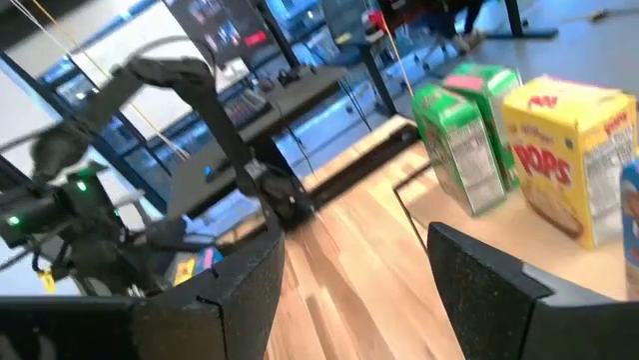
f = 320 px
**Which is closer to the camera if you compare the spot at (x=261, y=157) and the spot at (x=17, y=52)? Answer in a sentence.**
Measured from the camera, the closer of the spot at (x=261, y=157) and the spot at (x=17, y=52) is the spot at (x=261, y=157).

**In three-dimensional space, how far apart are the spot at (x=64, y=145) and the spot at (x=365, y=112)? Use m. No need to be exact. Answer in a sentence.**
The distance separating the spot at (x=64, y=145) and the spot at (x=365, y=112) is roughly 3.0 m.

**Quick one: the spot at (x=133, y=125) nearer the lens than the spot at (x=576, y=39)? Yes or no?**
no

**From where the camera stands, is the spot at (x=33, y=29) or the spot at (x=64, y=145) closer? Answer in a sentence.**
In the comparison between the spot at (x=33, y=29) and the spot at (x=64, y=145), the closer to the camera is the spot at (x=64, y=145).

